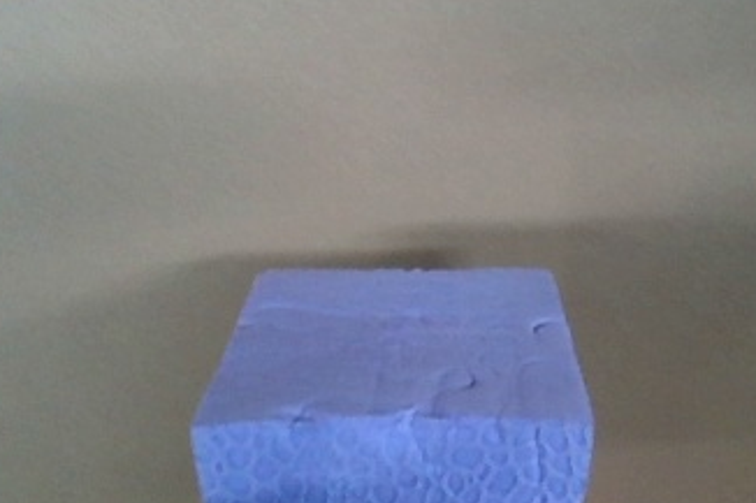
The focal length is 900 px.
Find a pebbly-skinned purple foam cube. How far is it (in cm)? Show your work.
Location: (393, 425)
Edge pixels: (207, 501), (580, 501)
Span in the image = 580 - 207 = 373 px
Physical span ≈ 5.5 cm
Distance from the camera = focal length * physical span / span in the image = 900 * 5.5 / 373 = 13.3 cm
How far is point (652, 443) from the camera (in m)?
0.250
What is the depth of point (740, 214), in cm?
22.9
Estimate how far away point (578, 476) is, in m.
0.132
